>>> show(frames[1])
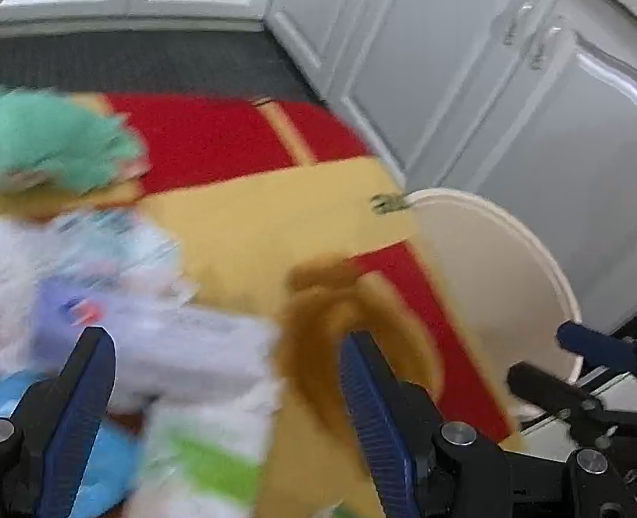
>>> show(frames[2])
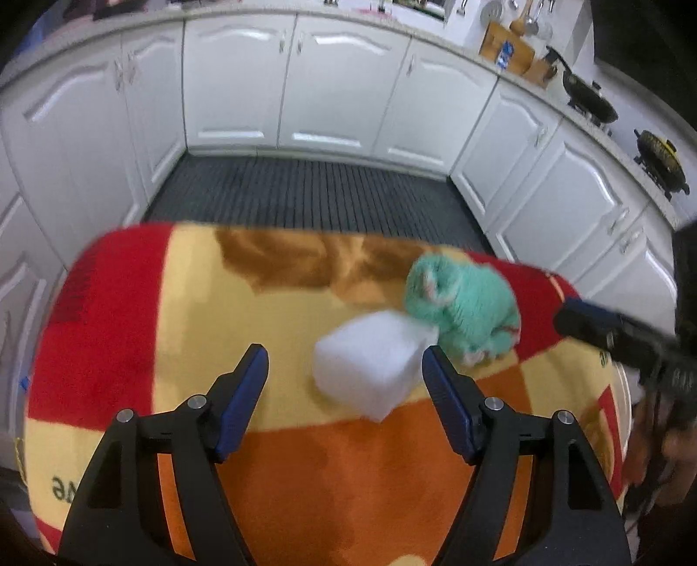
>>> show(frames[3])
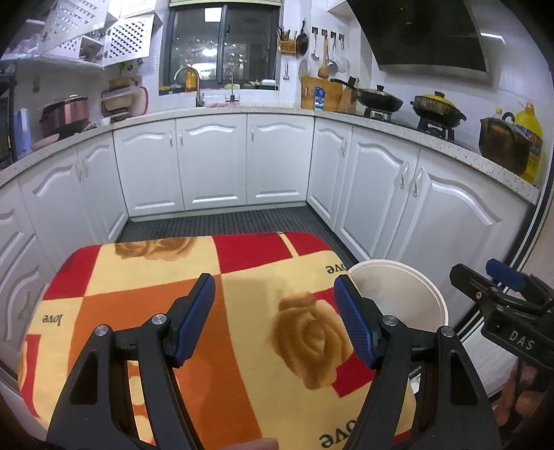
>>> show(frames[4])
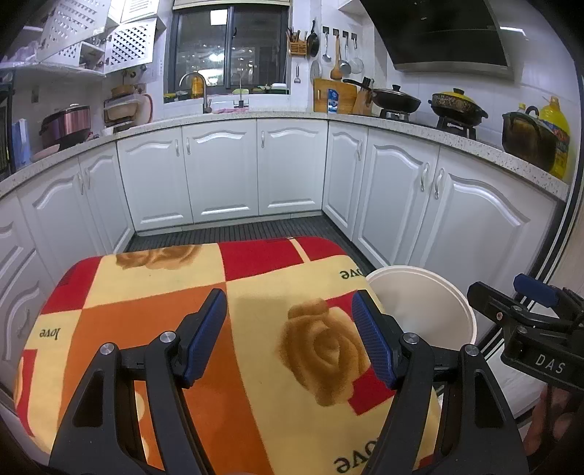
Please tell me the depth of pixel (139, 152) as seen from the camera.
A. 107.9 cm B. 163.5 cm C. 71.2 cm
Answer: A
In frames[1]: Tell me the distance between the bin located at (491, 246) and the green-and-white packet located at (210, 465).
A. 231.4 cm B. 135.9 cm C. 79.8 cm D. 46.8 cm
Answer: D
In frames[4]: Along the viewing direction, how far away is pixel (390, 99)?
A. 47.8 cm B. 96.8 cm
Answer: B
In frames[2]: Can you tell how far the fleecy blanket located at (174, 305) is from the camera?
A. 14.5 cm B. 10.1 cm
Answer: A
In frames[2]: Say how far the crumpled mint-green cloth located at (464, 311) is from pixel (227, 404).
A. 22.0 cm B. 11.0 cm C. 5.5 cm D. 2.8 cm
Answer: B
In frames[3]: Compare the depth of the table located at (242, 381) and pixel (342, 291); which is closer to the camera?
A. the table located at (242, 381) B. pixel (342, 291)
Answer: B
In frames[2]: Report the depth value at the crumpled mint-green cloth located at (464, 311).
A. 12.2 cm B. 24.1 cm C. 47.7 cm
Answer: A
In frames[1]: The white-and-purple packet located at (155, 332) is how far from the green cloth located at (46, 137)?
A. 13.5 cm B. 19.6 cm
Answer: A
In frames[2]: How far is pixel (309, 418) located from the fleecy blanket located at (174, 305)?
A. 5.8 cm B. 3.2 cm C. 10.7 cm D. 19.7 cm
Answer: C
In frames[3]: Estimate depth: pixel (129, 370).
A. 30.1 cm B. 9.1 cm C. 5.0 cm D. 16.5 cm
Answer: D
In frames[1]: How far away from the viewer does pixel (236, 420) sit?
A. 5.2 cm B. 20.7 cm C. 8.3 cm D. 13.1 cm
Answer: B
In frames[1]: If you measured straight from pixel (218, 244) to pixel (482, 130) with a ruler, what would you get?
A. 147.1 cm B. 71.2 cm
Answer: B
